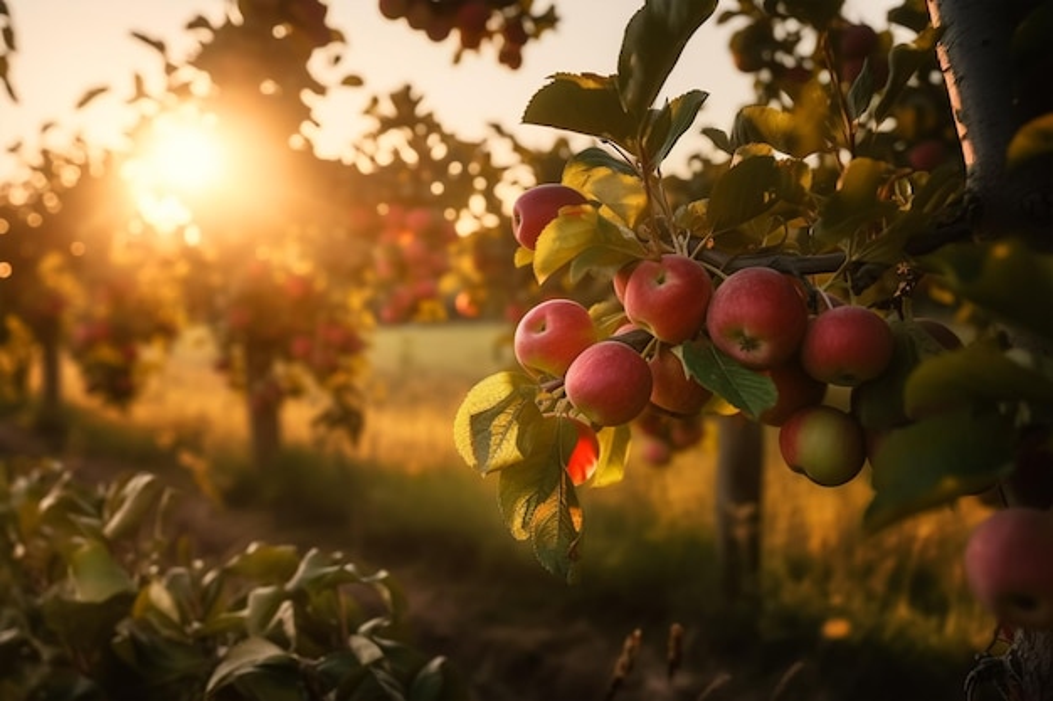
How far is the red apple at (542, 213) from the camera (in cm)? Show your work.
Opposite edges: (516, 240), (575, 189)
True size ≈ 7.9 cm
Apparent size = √((575 − 516)² + (240 − 189)²) = 78 px
Focal length ≈ 830 px
Distance from the camera = focal length × true size / apparent size = 830 × 7.9 / 78 = 84.1 cm
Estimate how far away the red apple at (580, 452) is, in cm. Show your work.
Opposite edges: (582, 421), (577, 486)
True size ≈ 6.6 cm
Apparent size = √((582 − 577)² + (486 − 421)²) = 65 px
Distance from the camera = focal length × true size / apparent size = 830 × 6.6 / 65 = 84.3 cm
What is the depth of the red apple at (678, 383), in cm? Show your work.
Opposite edges: (651, 359), (697, 414)
True size ≈ 6.7 cm
Apparent size = √((697 − 651)² + (414 − 359)²) = 72 px
Distance from the camera = focal length × true size / apparent size = 830 × 6.7 / 72 = 77.2 cm
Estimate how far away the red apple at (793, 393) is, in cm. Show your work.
Opposite edges: (760, 421), (825, 384)
True size ≈ 6.8 cm
Apparent size = √((825 − 760)² + (421 − 384)²) = 75 px
Distance from the camera = focal length × true size / apparent size = 830 × 6.8 / 75 = 75.3 cm
